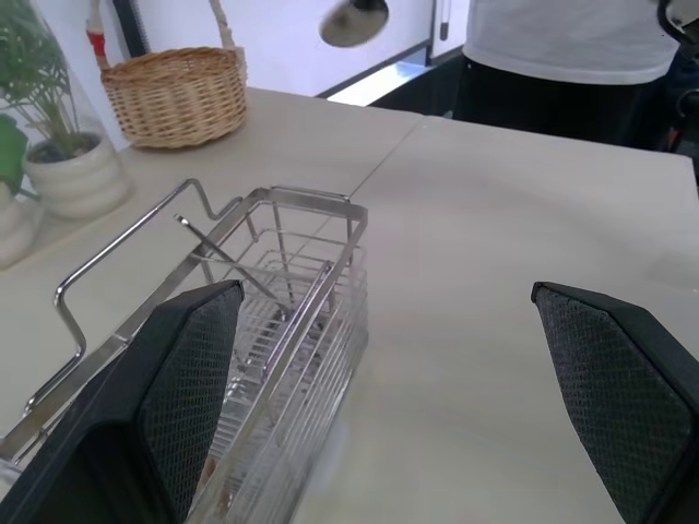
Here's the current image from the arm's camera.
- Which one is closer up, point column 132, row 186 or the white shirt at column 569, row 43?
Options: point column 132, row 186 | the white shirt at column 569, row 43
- point column 132, row 186
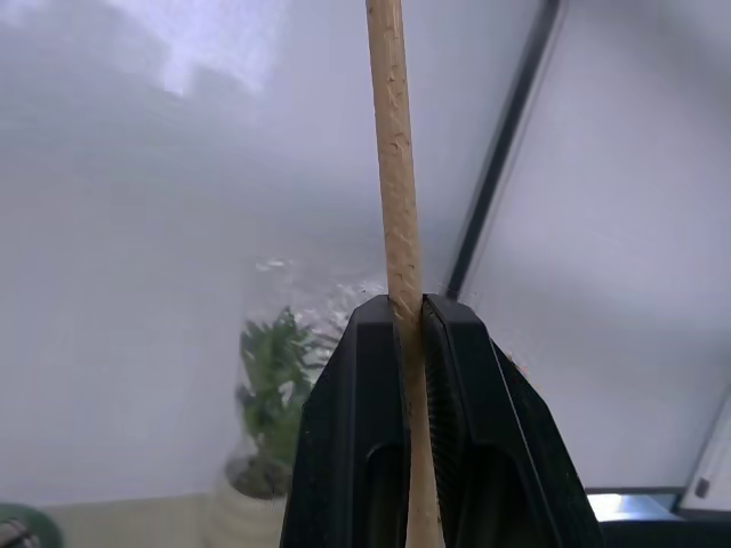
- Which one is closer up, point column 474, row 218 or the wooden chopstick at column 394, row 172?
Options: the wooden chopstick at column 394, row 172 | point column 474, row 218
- the wooden chopstick at column 394, row 172
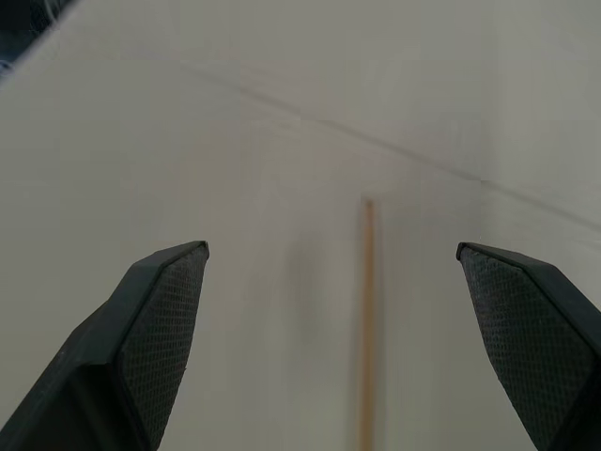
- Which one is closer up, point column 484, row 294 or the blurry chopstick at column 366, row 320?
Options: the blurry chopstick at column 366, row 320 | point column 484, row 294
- point column 484, row 294
